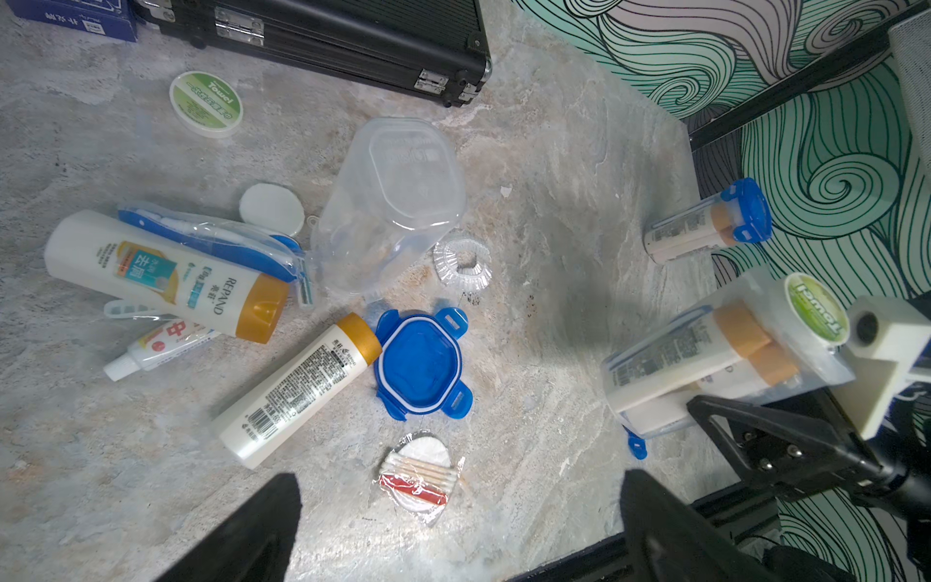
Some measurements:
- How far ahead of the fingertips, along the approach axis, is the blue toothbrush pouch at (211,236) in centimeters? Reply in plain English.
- Around 14.4 cm to go.
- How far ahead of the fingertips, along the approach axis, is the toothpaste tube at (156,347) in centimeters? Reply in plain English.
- Around 10.9 cm to go.
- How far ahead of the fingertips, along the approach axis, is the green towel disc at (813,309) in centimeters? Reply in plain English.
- Around 11.4 cm to go.
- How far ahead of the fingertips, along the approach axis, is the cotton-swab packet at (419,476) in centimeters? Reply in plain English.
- Around 12.8 cm to go.
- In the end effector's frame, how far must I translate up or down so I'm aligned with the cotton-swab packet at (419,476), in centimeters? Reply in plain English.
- The gripper's vertical error to the cotton-swab packet at (419,476), expressed in its own frame, is 17.4 cm down.
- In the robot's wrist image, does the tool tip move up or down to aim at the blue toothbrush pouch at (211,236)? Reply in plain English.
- It has to go up to point at the blue toothbrush pouch at (211,236).
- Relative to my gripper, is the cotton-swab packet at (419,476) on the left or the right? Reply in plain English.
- The cotton-swab packet at (419,476)? left.
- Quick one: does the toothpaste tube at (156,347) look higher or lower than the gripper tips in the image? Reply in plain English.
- In the image, the toothpaste tube at (156,347) appears higher than the gripper tips.
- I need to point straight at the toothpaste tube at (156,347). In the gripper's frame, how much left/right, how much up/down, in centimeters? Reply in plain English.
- Aligning the claw with the toothpaste tube at (156,347) in the tool frame takes 19.2 cm left and 3.1 cm down.
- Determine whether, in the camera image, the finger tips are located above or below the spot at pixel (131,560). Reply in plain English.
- In the camera image, the finger tips are above the spot at pixel (131,560).
